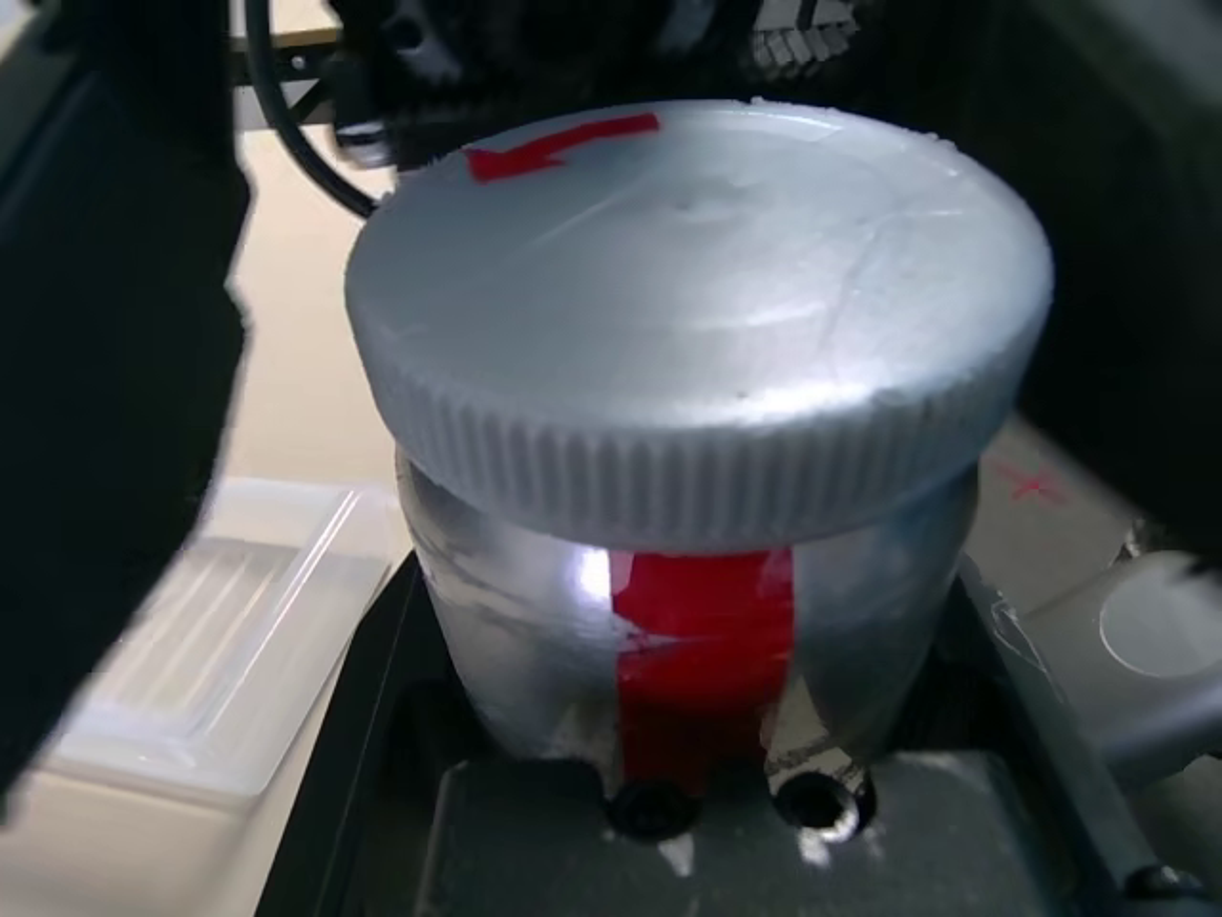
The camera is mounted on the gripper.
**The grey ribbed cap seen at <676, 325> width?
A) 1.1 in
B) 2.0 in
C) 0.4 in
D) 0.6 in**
B) 2.0 in

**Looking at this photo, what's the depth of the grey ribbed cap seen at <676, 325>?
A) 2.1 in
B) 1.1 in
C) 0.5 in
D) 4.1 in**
A) 2.1 in

